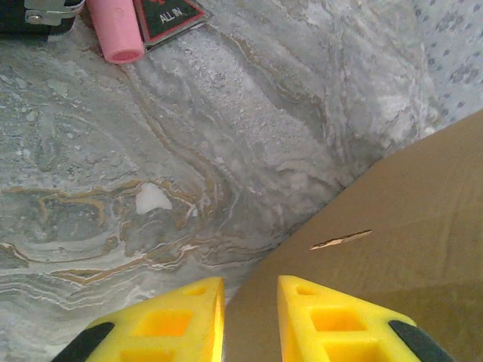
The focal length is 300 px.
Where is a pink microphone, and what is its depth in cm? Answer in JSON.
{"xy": [115, 20], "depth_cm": 15.7}
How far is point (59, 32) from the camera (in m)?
0.14
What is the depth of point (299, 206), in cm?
25.3
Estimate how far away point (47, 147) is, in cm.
14.5
